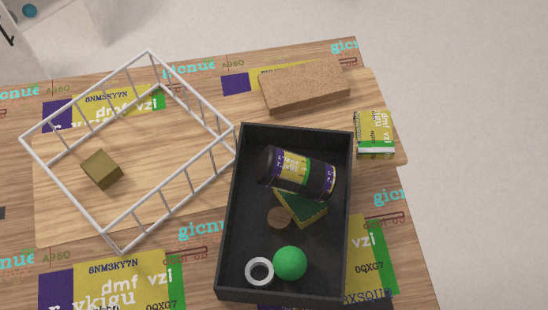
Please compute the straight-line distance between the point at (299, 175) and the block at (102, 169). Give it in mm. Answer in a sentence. Taking depth into account, the point at (299, 175) and the block at (102, 169) are 361 millimetres apart.
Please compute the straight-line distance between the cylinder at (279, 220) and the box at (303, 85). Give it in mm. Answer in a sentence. Taking depth into account, the cylinder at (279, 220) and the box at (303, 85) are 287 millimetres apart.
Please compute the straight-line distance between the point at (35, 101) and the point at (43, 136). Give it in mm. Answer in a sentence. Taking depth into account, the point at (35, 101) and the point at (43, 136) are 89 millimetres apart.
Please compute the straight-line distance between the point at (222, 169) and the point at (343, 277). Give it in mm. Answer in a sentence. Taking depth into account, the point at (222, 169) and the point at (343, 277) are 308 millimetres apart.
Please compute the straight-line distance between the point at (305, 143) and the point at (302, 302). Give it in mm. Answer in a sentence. Taking depth into account, the point at (305, 143) and the point at (302, 302) are 296 millimetres apart.
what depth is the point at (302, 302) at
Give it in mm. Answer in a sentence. In this image, the depth of the point at (302, 302) is roughly 848 millimetres.
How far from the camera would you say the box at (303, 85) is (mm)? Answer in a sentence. As far as I can tell, the box at (303, 85) is 1065 millimetres from the camera.
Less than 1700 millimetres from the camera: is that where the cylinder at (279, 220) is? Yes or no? Yes
